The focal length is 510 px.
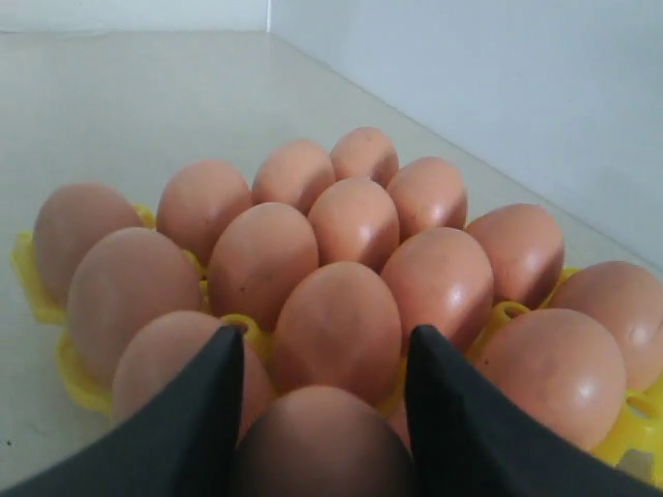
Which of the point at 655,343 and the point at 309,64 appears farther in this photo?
the point at 309,64

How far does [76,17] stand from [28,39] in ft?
0.214

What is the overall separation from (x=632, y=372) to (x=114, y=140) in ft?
1.200

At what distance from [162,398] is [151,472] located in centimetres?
2.0

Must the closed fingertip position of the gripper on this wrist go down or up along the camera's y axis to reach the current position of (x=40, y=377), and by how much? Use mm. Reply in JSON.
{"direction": "down", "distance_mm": 28}

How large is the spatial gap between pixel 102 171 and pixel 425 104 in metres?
0.299

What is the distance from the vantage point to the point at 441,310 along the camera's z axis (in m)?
0.183

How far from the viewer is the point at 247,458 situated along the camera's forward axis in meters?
0.069

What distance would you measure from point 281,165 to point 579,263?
8.05 inches

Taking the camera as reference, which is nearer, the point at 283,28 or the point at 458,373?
the point at 458,373

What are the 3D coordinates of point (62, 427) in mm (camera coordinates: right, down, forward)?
(-97, 73, 188)

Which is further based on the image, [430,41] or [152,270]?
[430,41]

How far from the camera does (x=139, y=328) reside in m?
0.158

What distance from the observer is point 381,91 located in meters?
0.549

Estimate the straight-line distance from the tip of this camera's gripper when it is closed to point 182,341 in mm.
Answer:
44

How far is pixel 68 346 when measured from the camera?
17.9 cm

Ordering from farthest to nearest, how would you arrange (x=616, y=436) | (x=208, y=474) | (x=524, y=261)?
(x=524, y=261), (x=616, y=436), (x=208, y=474)

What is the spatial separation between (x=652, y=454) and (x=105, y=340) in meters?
0.180

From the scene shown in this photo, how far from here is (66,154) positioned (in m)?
0.366

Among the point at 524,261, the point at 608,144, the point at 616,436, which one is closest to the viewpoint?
the point at 616,436

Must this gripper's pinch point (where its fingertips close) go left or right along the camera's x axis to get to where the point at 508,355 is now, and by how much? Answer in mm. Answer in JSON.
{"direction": "right", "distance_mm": 58}

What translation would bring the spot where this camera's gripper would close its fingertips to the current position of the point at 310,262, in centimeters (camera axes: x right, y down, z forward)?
(-0.7, -1.8, 8.1)

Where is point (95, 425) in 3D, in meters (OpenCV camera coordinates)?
(-0.087, 0.073, 0.190)

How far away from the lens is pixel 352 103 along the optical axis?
53.5 cm

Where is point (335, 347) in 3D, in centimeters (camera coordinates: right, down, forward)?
(0.1, 2.5, 10.5)

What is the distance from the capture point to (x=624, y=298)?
0.613 ft

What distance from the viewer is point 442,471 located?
0.065 meters
